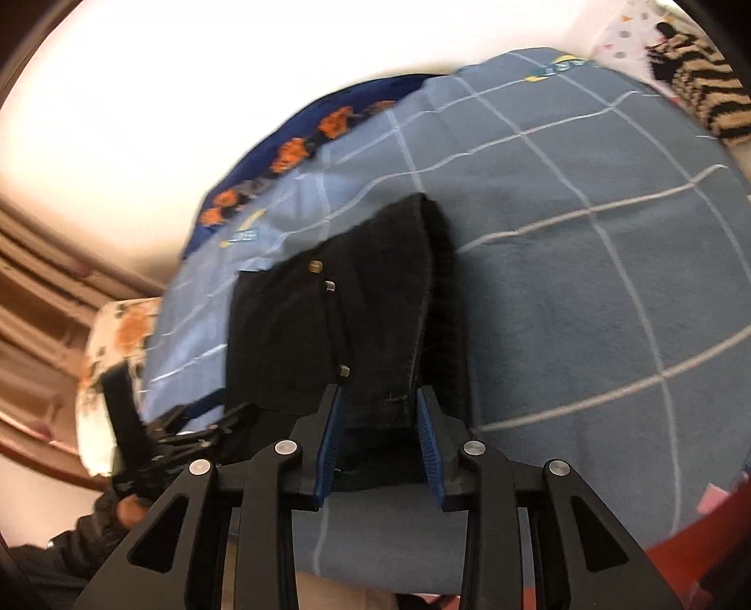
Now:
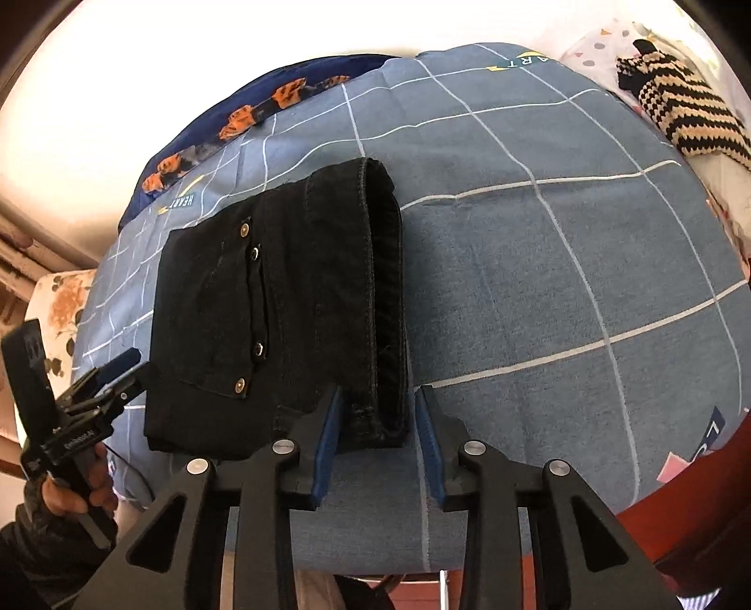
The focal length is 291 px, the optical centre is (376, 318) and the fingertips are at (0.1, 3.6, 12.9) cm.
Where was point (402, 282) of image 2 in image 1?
[468, 325]
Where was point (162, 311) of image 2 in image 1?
[236, 345]
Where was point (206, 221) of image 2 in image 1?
[277, 264]
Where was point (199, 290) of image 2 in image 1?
[273, 324]
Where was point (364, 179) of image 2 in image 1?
[421, 219]
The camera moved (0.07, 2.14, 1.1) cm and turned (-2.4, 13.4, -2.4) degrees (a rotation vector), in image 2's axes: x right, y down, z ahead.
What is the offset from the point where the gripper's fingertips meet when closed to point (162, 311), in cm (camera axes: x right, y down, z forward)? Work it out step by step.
In image 1: (236, 345)
Lens distortion: too large to triangulate
Depth ≈ 22.9 cm
Right of the camera ≈ -21.2 cm
Down from the camera ≈ -0.6 cm
Offset = (right, down, depth) - fingertips = (-21.2, -0.6, 22.9) - (0.1, 3.6, 12.9) = (-21.3, -4.2, 10.0) cm
Between the fingers? no
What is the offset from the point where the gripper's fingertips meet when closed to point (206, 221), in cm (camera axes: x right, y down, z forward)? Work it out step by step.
In image 1: (277, 264)
Lens distortion: too large to triangulate
Depth ≈ 22.5 cm
Right of the camera ≈ -15.8 cm
Down from the camera ≈ -9.0 cm
Offset = (right, down, depth) - fingertips = (-15.8, -9.0, 22.5) - (0.1, 3.6, 12.9) = (-15.9, -12.6, 9.6) cm
Between the fingers? no
